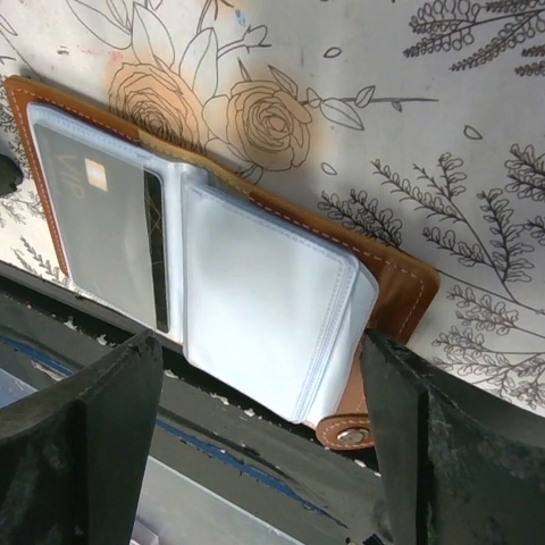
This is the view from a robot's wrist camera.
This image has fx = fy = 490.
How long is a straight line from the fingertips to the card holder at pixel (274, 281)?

The card holder at pixel (274, 281) is 0.018 m away.

